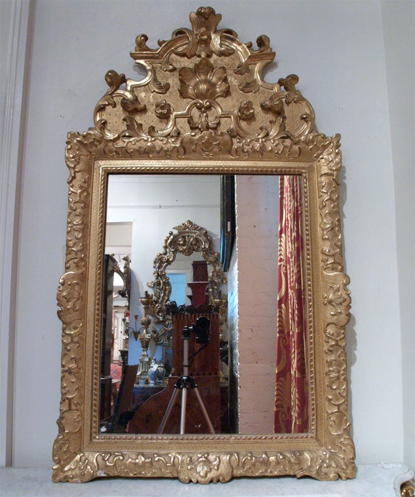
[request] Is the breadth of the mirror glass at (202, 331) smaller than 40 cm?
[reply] No.
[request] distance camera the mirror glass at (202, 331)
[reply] I'd say 214.9 cm.
